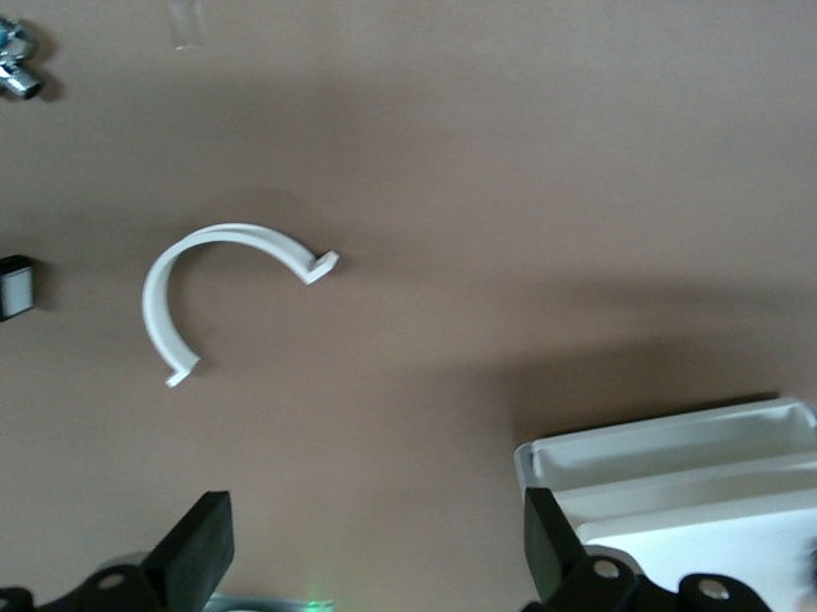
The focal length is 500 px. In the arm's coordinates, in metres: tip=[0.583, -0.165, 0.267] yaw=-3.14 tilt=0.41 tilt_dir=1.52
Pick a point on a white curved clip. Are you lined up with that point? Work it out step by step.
White curved clip: at (157, 297)
Going straight down, the gripper lands at: (404, 230)
Gap right in the image ~ -0.212 m
Gap up in the image ~ -0.052 m
Image right, in the arm's axes = (cos(yaw), sin(yaw)) = (cos(-3.14), sin(-3.14)) = (-1.000, -0.002)
Image up, in the arm's axes = (-sin(yaw), cos(yaw)) = (0.002, -1.000)
Move = gap right * image right + gap up * image up = -0.212 * (-1.000, -0.002) + (-0.052) * (0.002, -1.000) = (0.212, 0.052) m
Goal = tip + move = (0.583, -0.165) + (0.212, 0.052) = (0.795, -0.113) m
Distance to move = sqrt(0.212**2 + 0.052**2) = 0.218 m
Lined up (within 0.02 m)? 0.218 >= 0.02, so no
